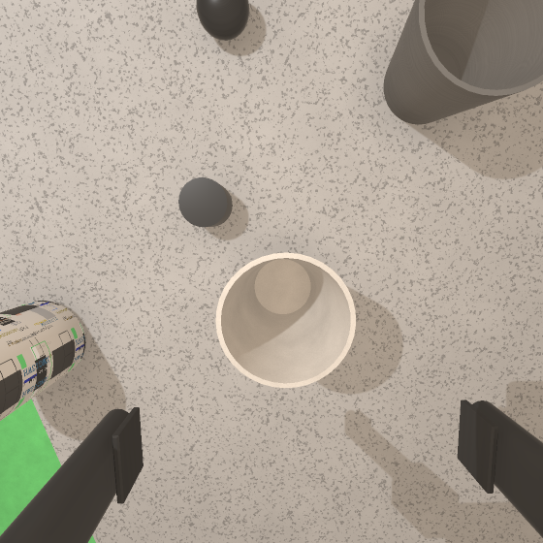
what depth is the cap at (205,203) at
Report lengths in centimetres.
approximately 25.4 cm
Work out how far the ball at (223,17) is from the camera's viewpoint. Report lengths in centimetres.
approximately 23.1 cm
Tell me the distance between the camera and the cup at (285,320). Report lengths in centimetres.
approximately 28.0 cm
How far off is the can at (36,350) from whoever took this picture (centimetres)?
approximately 24.2 cm
